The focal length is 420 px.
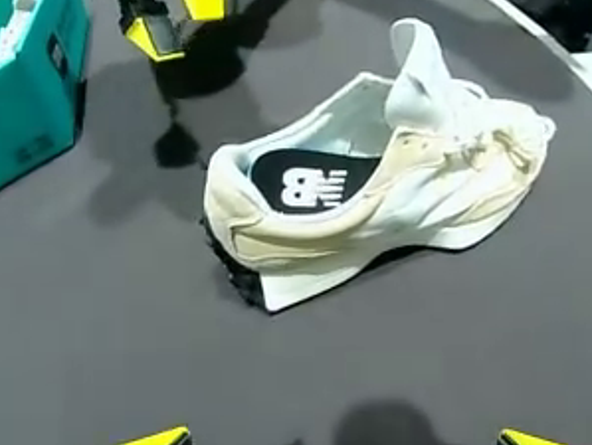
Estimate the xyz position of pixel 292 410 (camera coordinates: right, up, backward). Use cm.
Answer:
(-0.5, -12.5, -26.2)

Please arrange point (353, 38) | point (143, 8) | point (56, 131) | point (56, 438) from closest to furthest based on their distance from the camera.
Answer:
point (143, 8) → point (56, 438) → point (56, 131) → point (353, 38)

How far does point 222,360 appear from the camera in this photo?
286 millimetres

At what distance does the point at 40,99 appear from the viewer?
36.8cm

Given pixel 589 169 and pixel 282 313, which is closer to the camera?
pixel 282 313

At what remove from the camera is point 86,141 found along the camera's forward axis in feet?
1.426

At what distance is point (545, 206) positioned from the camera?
328 mm

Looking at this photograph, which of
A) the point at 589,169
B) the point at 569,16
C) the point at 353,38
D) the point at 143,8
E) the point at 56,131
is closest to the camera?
the point at 143,8

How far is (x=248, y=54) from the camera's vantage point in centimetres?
48.1

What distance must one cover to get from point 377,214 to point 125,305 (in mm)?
213

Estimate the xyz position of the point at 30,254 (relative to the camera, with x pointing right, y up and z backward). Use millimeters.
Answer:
(-270, -20, -361)

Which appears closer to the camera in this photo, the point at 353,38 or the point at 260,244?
the point at 260,244

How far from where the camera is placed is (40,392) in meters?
0.285

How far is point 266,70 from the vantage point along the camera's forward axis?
0.459 metres

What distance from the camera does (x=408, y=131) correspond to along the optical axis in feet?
0.752

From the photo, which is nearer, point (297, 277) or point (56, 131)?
point (297, 277)

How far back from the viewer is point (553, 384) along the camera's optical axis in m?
0.245

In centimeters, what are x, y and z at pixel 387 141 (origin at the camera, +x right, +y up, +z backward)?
(6.4, 6.0, -29.7)

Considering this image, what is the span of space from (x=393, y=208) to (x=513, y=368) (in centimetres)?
14.7

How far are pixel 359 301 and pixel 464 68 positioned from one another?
1.037 ft

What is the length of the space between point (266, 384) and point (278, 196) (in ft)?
0.419

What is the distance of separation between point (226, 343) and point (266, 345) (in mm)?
30

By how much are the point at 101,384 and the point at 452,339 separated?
0.885ft
